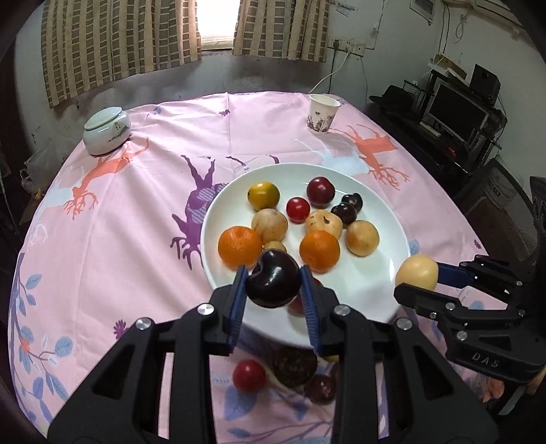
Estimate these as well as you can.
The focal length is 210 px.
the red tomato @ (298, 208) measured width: 3.0 cm.
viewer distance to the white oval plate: 22.5 cm.
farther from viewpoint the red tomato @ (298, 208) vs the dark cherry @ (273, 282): The red tomato.
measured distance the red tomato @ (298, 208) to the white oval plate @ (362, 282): 12.1 cm.
